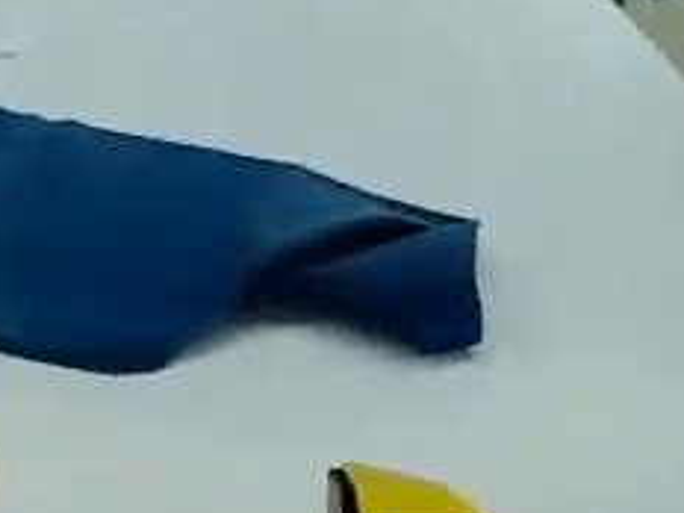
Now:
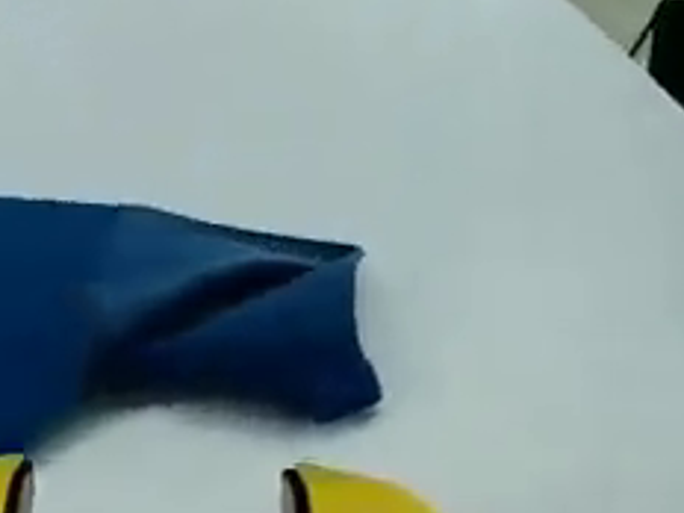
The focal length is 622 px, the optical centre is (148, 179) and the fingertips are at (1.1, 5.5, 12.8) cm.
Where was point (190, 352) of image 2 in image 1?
[328, 282]
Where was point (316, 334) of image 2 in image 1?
[436, 281]
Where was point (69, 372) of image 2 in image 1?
[222, 289]
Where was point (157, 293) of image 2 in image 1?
[303, 234]
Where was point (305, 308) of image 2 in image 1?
[428, 260]
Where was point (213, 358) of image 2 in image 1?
[346, 290]
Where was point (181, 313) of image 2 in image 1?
[322, 252]
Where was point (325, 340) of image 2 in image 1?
[444, 287]
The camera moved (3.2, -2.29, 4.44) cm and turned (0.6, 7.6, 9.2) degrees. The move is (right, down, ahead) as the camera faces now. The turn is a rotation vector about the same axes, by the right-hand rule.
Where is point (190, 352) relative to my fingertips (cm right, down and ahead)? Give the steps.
Same point in image 1: (328, 282)
Lens distortion: small
Without the rotation = (328, 282) rotated by (-0.6, -7.6, -9.2) degrees = (256, 263)
Disparity in y = 263 - 352 = -89 px
Pixels from centre = 263 - 179 = 84 px
Depth = (focal length * move down - pixels from centre * move ahead) / disparity = (622 * (-2.29) - 84 * 4.44) / (-89) = (-1424.38 - 372.96) / (-89) = -1797.34 / (-89) = 20.2 cm
Right of the camera ~ 1.4 cm
Down from the camera ~ 5.8 cm
From the fingertips = (right, down, depth) - fingertips = (1.4, 5.8, 20.2) - (1.1, 5.5, 12.8) = (0.3, 0.3, 7.4) cm
Would closing now pinch that exact spot? no
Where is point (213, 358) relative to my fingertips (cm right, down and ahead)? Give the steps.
Same point in image 1: (346, 290)
Lens distortion: small
Without the rotation = (346, 290) rotated by (-0.6, -7.6, -9.2) degrees = (274, 267)
Disparity in y = 267 - 358 = -91 px
Pixels from centre = 267 - 179 = 88 px
Depth = (focal length * move down - pixels from centre * move ahead) / disparity = (622 * (-2.29) - 88 * 4.44) / (-91) = (-1424.38 - 390.72) / (-91) = -1815.1 / (-91) = 19.9 cm
Right of the camera ~ 2.2 cm
Down from the camera ~ 5.9 cm
From the fingertips = (right, down, depth) - fingertips = (2.2, 5.9, 19.9) - (1.1, 5.5, 12.8) = (1.1, 0.4, 7.1) cm
Would closing now pinch that exact spot? no
